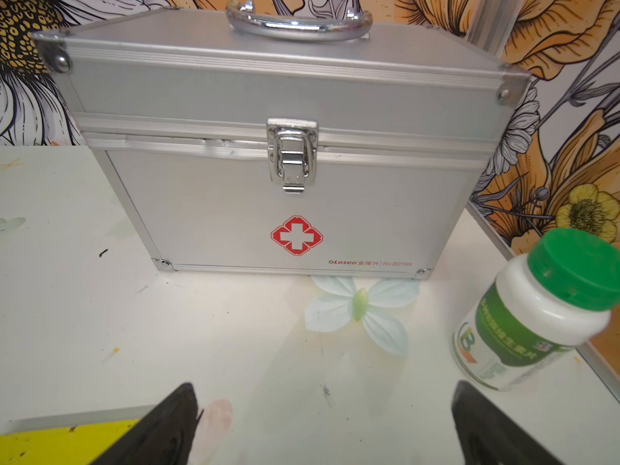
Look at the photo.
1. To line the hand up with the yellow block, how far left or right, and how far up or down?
Aiming the tool tip at the yellow block without moving forward requires 5.7 in to the left and 2.8 in down.
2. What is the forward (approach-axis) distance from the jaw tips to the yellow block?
For the fingertips to be even with the yellow block, the arm must advance 0.6 in.
